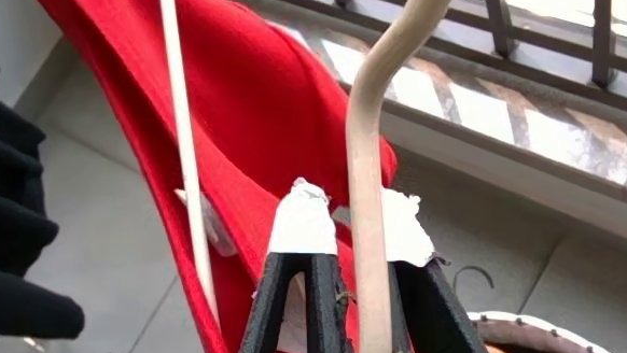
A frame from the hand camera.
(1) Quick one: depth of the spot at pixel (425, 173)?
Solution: Somewhere near 1.305 m.
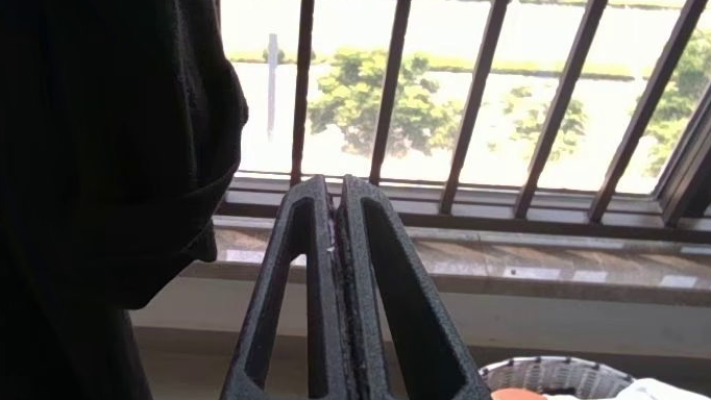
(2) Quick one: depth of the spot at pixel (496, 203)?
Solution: Somewhere near 1.233 m.
